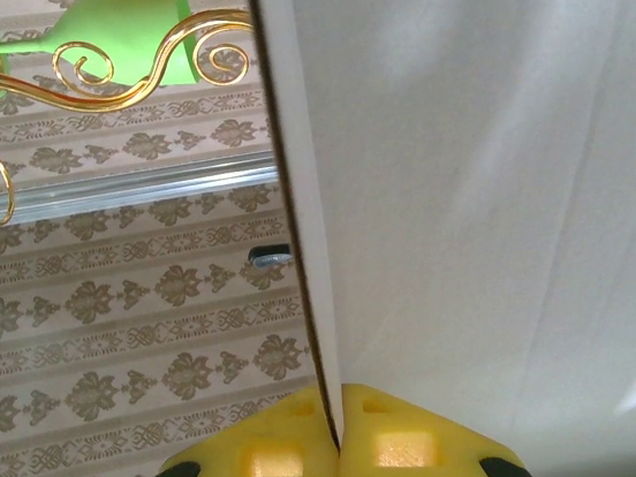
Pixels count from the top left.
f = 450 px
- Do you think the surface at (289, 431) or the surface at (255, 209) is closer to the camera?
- The surface at (289, 431), I think.
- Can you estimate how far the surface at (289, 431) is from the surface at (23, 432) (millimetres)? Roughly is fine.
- Roughly 727 millimetres.
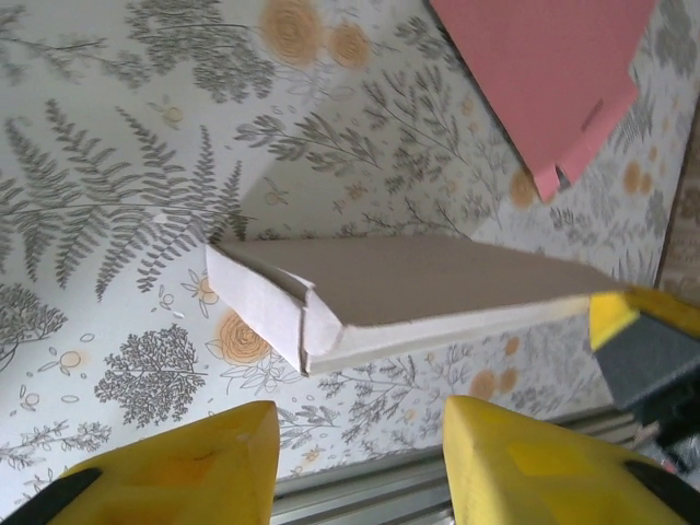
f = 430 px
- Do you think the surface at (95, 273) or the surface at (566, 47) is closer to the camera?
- The surface at (95, 273), I think.
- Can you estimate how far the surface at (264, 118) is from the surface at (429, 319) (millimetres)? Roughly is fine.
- Roughly 175 millimetres.
